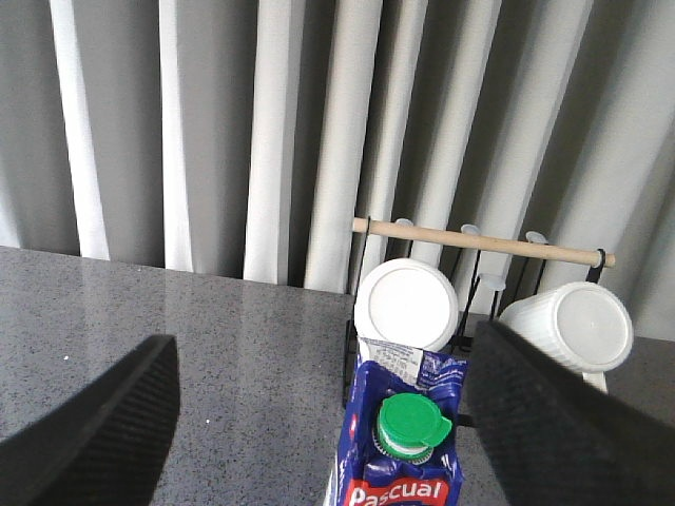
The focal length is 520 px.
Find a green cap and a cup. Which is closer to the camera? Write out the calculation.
Green cap: at (413, 427), depth ≈ 24.7 cm
Cup: at (577, 322), depth ≈ 42.9 cm
Comparison: 24.7 < 42.9
Answer: green cap
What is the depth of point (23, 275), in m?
0.65
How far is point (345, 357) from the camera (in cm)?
56.9
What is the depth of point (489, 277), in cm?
45.1
